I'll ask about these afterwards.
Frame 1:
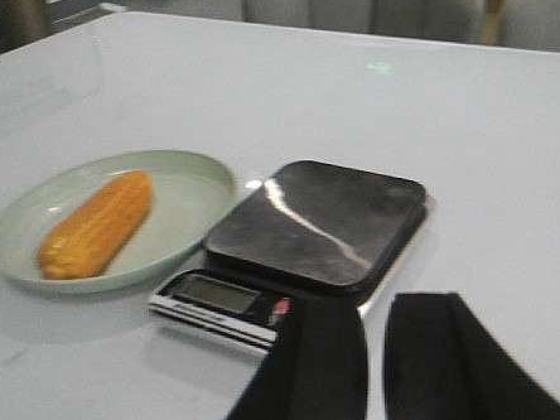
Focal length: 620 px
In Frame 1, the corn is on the left.
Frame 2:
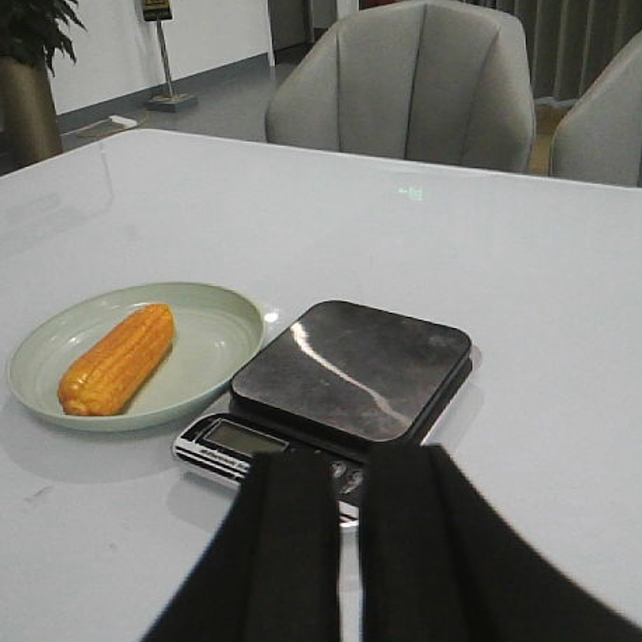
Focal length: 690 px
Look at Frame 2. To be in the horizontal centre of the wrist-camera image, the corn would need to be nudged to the right.
